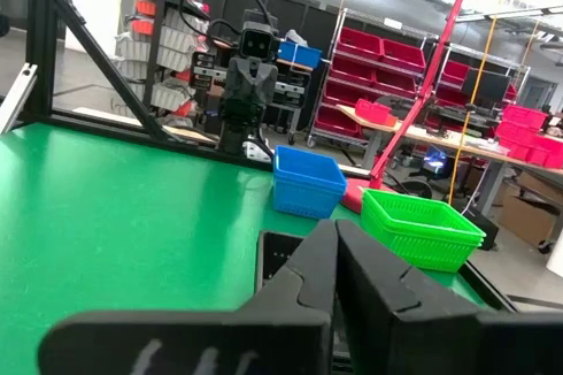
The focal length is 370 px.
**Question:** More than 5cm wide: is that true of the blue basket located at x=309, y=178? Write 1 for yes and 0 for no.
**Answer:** 1

